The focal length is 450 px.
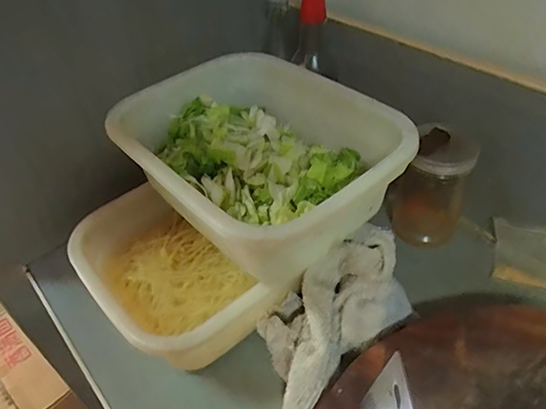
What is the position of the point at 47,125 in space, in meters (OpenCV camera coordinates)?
(-0.343, -0.120, 0.688)

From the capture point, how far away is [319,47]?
59.9 cm

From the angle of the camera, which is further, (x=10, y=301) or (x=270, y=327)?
(x=10, y=301)

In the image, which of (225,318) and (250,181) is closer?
(225,318)

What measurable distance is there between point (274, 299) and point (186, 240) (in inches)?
5.43

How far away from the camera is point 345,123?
50.5cm

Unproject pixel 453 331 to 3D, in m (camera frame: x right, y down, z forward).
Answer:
(0.178, 0.125, 0.445)

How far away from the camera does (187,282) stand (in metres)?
0.50

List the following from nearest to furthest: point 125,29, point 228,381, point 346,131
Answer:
1. point 228,381
2. point 346,131
3. point 125,29

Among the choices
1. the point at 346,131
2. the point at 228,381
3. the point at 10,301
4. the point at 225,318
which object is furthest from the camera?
the point at 10,301

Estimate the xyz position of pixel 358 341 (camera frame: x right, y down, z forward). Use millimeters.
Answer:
(87, 141, 465)

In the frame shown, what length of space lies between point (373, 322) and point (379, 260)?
0.07 metres

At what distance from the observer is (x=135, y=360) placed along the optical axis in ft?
1.60

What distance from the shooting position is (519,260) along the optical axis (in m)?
0.54

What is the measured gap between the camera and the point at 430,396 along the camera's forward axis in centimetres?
40.5

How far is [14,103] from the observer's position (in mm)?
877

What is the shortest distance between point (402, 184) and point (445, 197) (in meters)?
0.06

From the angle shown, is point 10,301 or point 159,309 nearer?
point 159,309

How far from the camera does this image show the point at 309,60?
24.03 inches

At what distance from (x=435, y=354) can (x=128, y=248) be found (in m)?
0.35

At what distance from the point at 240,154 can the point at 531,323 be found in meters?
0.34

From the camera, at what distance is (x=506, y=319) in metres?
0.45

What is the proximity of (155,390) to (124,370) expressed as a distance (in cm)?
4.3
